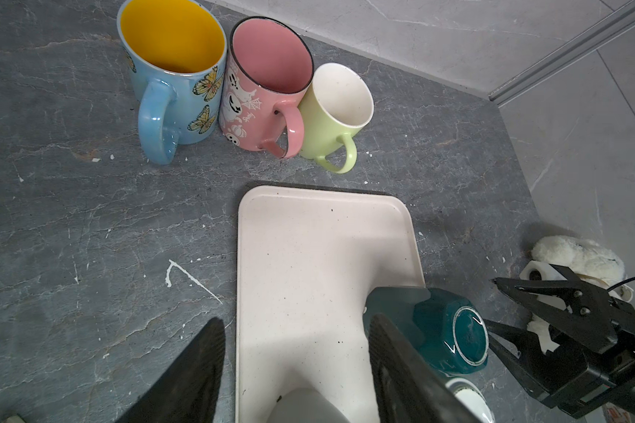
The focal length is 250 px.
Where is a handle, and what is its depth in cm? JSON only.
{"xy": [158, 144], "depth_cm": 21.3}
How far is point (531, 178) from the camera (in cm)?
62.9
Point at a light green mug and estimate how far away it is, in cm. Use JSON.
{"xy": [336, 106], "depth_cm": 33.1}
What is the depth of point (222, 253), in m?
0.277
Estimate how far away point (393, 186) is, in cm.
41.4
